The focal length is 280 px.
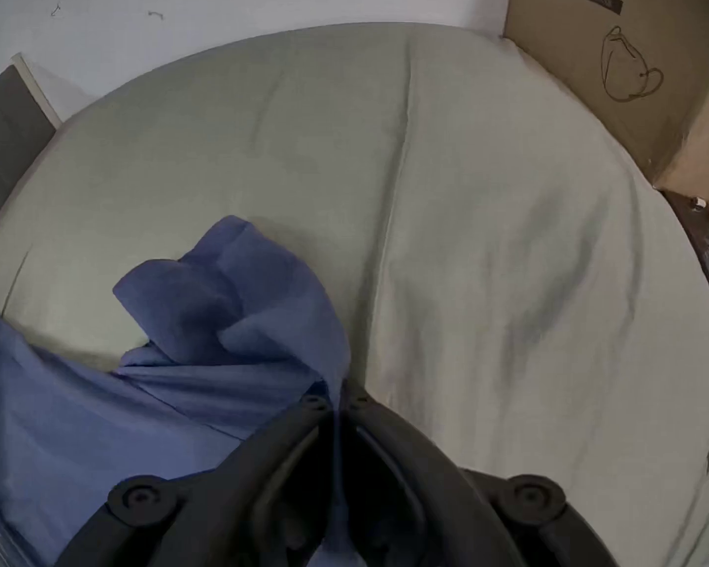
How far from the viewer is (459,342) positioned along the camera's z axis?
0.151m

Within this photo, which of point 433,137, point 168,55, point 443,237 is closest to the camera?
point 443,237

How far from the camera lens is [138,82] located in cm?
46.5

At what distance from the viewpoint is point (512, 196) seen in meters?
0.200

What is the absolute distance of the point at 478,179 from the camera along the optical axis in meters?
0.209

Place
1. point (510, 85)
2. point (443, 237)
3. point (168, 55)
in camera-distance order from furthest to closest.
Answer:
point (168, 55)
point (510, 85)
point (443, 237)

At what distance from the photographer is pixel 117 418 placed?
129 millimetres

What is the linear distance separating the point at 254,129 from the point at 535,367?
12.93 inches

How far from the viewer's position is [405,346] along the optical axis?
0.500ft

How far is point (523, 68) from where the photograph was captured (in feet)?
1.142

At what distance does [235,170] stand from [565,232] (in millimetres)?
292

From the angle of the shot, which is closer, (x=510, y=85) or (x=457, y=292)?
(x=457, y=292)

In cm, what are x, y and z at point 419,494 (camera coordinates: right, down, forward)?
(1.5, 4.7, 5.1)

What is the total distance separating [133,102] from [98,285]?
1.650 ft

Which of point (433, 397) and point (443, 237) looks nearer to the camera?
point (433, 397)

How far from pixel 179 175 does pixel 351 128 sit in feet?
0.600

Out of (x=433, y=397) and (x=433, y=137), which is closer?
(x=433, y=397)

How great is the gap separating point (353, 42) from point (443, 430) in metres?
0.583

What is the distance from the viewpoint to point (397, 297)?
0.544 ft

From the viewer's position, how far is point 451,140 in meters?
0.234

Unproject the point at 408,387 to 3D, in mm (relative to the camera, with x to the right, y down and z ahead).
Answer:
(29, 55, 142)

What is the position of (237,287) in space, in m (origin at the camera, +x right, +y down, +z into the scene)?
(-0.075, 0.003, 0.169)

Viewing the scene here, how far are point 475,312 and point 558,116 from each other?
0.336 metres
